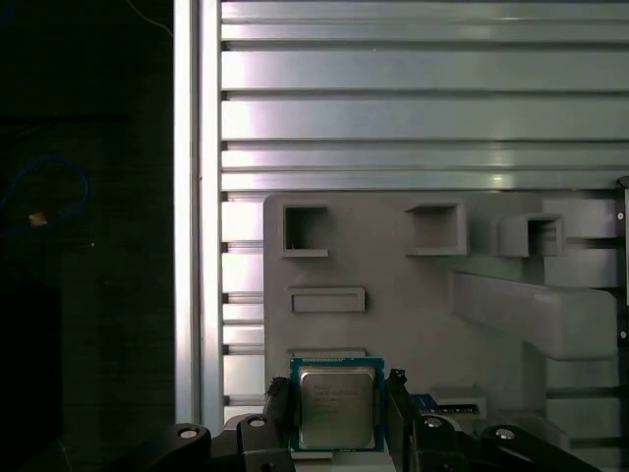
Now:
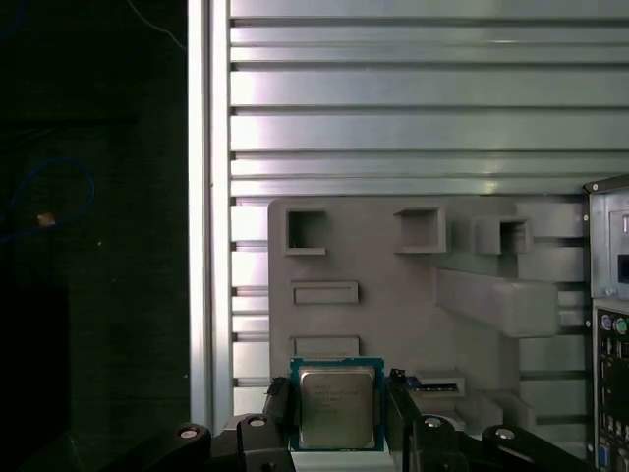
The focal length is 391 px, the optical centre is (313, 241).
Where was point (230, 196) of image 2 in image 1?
[221, 190]
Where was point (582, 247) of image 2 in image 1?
[615, 249]
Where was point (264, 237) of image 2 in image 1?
[259, 237]
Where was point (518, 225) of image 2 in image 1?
[547, 224]
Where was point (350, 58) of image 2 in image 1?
[356, 36]
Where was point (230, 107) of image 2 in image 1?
[221, 91]
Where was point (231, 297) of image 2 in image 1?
[222, 304]
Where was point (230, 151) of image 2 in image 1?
[221, 141]
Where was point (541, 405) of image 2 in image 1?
[570, 427]
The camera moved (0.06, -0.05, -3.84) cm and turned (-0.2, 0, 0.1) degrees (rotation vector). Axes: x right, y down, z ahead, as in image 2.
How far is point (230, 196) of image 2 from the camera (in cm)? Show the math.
In image 1: (221, 190)
Lens distortion: small
Without the rotation = (221, 190) rotated by (0.2, 0, -0.1) degrees = (221, 189)
Parallax in x = 221 - 230 = -9 px, too small to triangulate
Depth: about 34.5 cm
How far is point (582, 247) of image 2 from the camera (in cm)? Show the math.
In image 1: (615, 249)
Lens distortion: small
Without the rotation = (615, 249) rotated by (0.2, 0, -0.1) degrees = (615, 247)
Parallax in x = 615 - 582 = 33 px
Pixels from centre = 615 - 313 = 302 px
Depth = (focal length * move right - pixels from centre * move ahead) / parallax = (391 * 0.06 - 302 * (-3.84)) / 33 = (23.46 - (-1159.68)) / 33 = 1183.14 / 33 = 35.9 cm
